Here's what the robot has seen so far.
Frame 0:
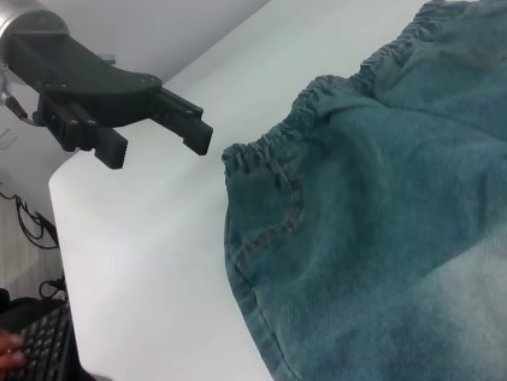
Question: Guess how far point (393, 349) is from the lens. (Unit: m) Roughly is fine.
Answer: 0.36

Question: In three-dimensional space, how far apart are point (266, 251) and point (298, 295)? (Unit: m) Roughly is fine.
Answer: 0.06

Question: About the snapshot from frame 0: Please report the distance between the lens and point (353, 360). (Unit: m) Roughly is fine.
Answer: 0.38

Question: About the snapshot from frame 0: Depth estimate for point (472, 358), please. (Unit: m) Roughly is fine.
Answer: 0.33

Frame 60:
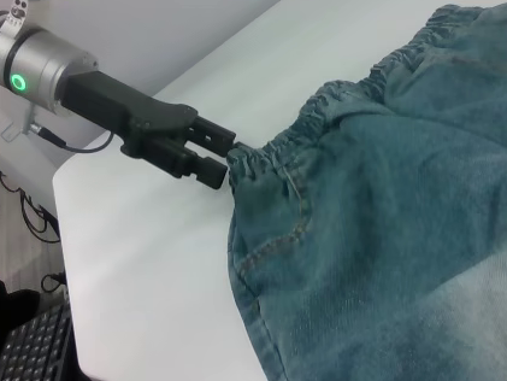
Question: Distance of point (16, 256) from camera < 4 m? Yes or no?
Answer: Yes.

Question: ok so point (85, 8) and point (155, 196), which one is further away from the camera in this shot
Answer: point (85, 8)

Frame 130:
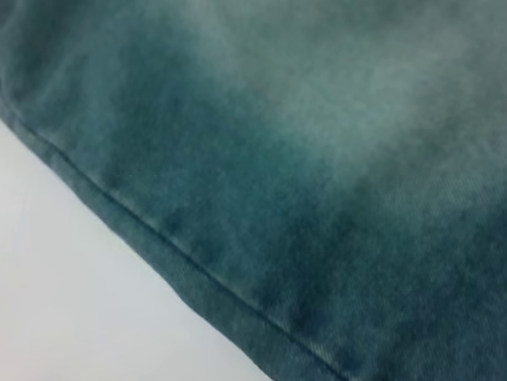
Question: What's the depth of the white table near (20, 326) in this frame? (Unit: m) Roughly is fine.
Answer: 0.30

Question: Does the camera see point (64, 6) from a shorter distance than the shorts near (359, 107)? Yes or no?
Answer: No.

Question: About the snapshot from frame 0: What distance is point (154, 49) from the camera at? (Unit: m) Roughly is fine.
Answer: 0.89

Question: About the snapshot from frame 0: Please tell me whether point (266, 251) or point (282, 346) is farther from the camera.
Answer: point (266, 251)

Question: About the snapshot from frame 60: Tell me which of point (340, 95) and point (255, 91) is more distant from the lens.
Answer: point (255, 91)

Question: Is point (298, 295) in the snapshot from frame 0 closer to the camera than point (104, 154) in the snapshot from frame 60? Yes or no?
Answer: Yes.

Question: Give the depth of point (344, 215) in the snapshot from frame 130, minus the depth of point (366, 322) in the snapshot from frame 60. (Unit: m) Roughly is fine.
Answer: -0.16

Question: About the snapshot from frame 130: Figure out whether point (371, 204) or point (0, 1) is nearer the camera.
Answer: point (371, 204)

